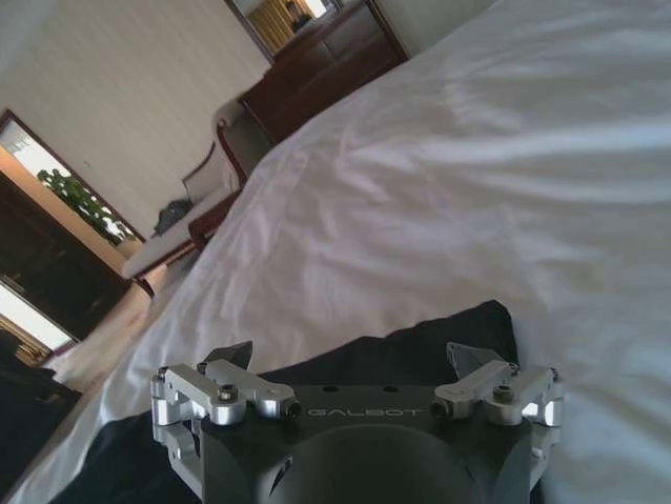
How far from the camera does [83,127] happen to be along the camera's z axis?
3.825 m

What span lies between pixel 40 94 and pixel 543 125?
178.75 inches

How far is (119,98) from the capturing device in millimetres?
3624

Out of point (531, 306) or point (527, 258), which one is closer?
point (531, 306)

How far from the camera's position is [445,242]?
448 millimetres

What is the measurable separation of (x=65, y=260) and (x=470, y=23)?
4.838 m

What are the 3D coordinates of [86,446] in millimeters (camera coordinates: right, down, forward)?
(-370, 289, 599)

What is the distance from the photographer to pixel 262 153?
330.2 centimetres

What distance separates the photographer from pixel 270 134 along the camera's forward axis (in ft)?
10.343

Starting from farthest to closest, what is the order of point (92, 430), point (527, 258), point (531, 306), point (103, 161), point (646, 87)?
point (103, 161) > point (92, 430) > point (646, 87) > point (527, 258) > point (531, 306)

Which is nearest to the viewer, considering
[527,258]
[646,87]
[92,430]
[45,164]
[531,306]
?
[531,306]

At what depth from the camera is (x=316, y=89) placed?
292.4cm

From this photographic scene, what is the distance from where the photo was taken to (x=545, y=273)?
33.2 centimetres

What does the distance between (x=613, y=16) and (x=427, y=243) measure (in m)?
0.461

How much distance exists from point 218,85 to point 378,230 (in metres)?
3.377

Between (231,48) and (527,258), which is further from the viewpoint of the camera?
(231,48)

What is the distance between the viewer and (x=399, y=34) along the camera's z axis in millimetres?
3070

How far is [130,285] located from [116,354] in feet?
6.530

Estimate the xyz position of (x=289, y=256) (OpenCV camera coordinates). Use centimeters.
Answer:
(-7.4, 0.7, 67.1)

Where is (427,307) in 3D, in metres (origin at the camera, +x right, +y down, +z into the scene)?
(0.087, 0.053, 0.388)

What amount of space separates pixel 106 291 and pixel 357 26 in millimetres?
4038

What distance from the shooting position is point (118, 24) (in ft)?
10.769

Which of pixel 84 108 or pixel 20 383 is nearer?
pixel 20 383
